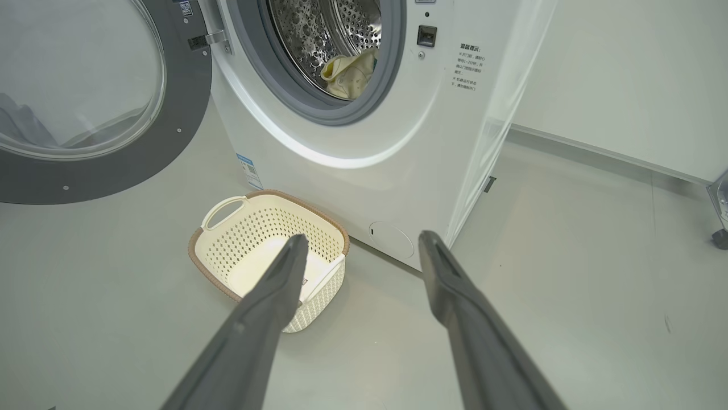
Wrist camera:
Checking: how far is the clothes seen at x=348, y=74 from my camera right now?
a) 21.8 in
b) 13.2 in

a) 21.8 in

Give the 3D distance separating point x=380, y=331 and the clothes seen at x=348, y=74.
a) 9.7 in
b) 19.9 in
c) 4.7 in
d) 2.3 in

b) 19.9 in

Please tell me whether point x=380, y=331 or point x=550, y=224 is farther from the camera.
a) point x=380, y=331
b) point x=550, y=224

b) point x=550, y=224

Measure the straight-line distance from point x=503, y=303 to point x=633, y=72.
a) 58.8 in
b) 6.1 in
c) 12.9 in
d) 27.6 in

d) 27.6 in

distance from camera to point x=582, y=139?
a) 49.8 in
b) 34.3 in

b) 34.3 in

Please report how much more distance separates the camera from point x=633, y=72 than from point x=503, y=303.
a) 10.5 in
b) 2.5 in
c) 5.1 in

c) 5.1 in

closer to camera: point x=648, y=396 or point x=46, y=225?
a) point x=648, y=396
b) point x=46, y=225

a) point x=648, y=396

